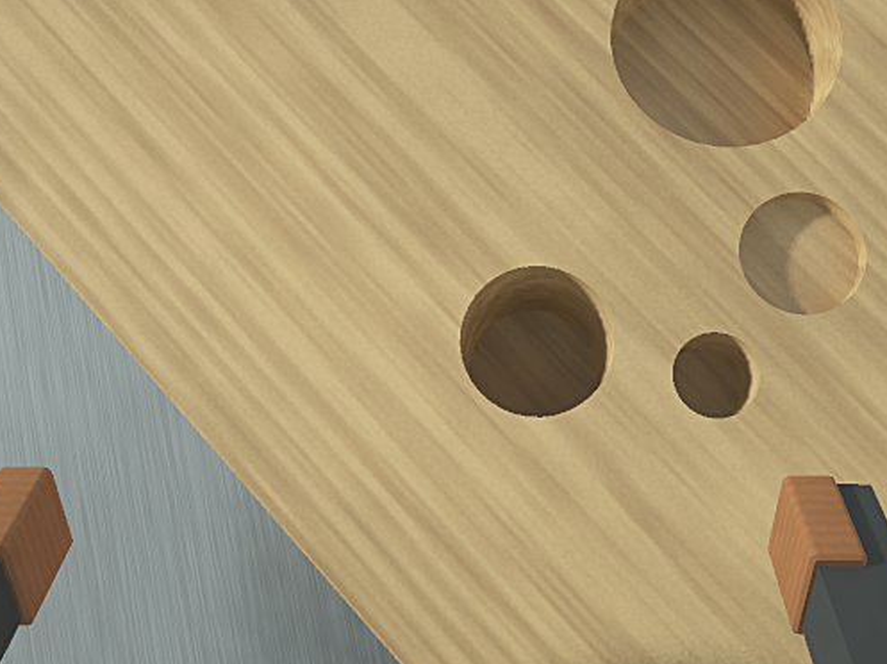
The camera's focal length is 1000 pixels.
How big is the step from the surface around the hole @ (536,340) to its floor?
~0.036 meters.
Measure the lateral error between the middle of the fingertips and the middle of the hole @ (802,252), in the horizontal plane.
~0.078 meters.
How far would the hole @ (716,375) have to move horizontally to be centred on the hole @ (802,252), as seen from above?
~0.027 meters.
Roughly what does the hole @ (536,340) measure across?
~0.027 meters.
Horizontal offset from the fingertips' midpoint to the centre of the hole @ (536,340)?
~0.034 meters.
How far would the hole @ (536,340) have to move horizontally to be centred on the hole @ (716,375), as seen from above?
~0.031 meters.
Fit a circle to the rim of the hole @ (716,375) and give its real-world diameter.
~0.015 meters.
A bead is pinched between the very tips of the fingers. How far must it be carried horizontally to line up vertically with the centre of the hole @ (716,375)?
~0.053 meters.
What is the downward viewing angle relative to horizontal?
~78°.
